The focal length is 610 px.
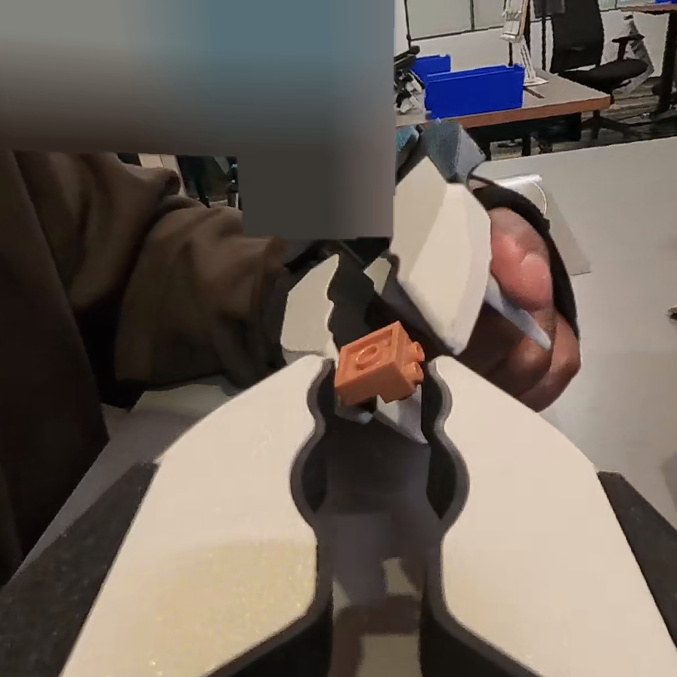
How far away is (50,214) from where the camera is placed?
0.354m

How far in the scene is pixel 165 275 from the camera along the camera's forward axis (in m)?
0.372

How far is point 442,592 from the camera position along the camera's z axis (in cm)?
7.1

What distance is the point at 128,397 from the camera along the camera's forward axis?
0.398 meters

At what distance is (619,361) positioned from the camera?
32.9 cm

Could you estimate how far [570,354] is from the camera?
0.227 m

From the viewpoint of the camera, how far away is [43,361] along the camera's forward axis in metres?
0.306

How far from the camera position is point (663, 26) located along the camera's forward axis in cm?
486.7

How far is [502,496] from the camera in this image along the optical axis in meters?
0.086
